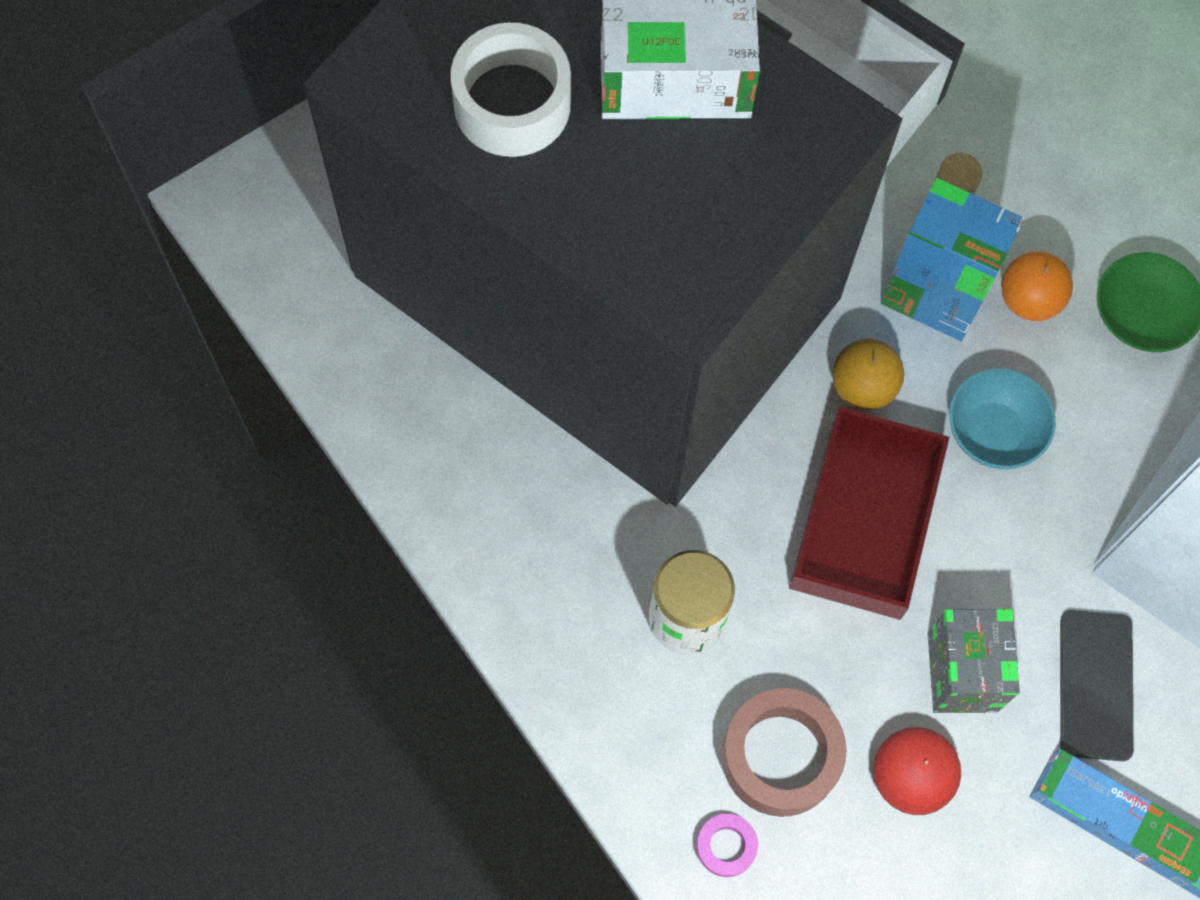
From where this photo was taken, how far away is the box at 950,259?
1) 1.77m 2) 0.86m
1
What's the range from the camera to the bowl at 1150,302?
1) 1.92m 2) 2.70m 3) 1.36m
1
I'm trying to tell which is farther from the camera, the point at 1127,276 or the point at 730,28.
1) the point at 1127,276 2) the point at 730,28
1
